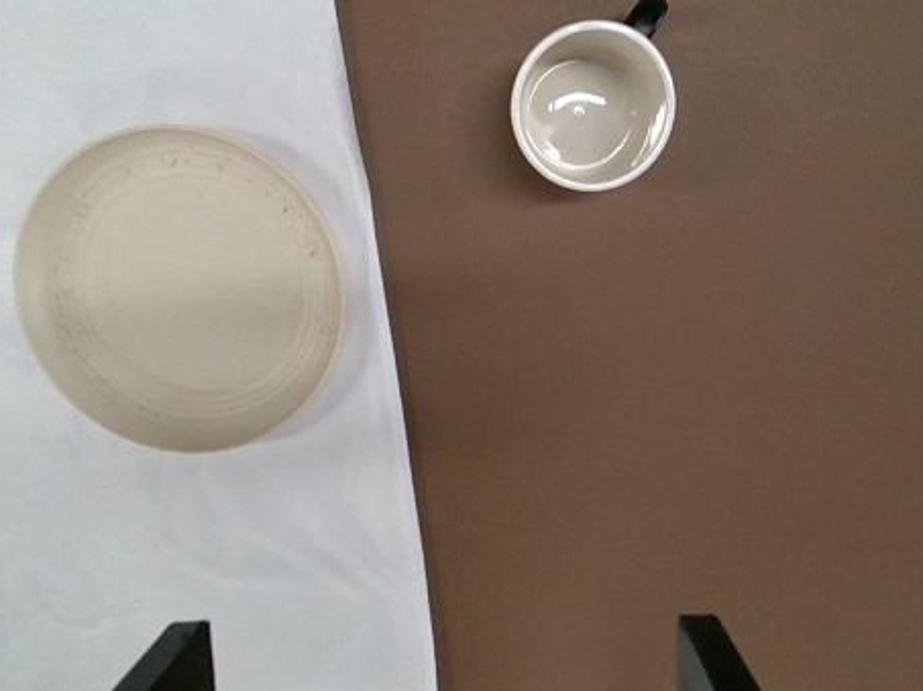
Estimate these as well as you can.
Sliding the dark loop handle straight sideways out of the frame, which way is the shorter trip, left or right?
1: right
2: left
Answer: 1
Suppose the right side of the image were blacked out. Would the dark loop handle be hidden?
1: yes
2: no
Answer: 1
